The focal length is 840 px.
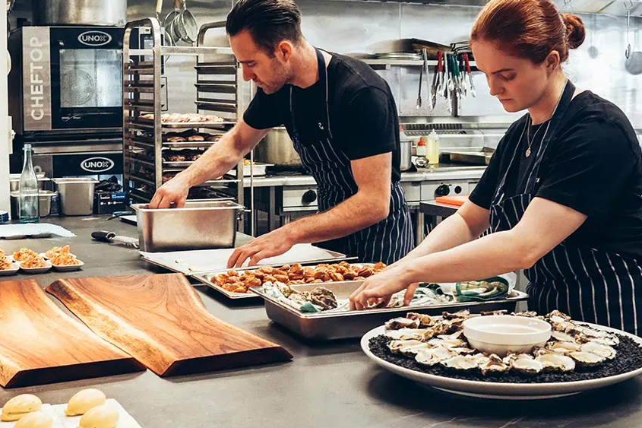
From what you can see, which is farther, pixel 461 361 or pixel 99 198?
pixel 99 198

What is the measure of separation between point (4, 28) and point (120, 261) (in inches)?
58.9

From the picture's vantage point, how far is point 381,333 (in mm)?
1640

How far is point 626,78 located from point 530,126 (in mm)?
6024

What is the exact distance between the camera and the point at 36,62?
15.5 feet

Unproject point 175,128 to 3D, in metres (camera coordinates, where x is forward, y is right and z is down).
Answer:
(4.21, -0.73, -0.43)

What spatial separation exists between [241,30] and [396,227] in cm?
88

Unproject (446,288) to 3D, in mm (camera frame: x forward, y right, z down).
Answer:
(1996, 298, 177)

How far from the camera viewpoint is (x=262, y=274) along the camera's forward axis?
2300mm

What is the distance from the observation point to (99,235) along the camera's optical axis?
10.6 feet

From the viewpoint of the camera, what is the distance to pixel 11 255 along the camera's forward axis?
9.42 feet

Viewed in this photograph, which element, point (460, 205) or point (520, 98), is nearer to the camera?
point (520, 98)

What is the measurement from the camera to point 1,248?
3.02 metres

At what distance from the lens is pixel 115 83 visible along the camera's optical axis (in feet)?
16.1

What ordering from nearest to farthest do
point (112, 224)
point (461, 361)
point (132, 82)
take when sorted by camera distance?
point (461, 361)
point (112, 224)
point (132, 82)

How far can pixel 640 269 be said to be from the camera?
1999mm

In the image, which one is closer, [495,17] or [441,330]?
[441,330]

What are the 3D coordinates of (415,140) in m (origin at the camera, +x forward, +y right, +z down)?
(6.41, 0.72, -0.56)

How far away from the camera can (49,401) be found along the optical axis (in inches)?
56.6

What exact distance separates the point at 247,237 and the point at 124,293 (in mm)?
1171

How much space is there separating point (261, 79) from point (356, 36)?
3701mm

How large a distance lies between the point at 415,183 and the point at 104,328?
4.03 m

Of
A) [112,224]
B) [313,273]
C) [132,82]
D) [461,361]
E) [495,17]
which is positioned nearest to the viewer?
[461,361]
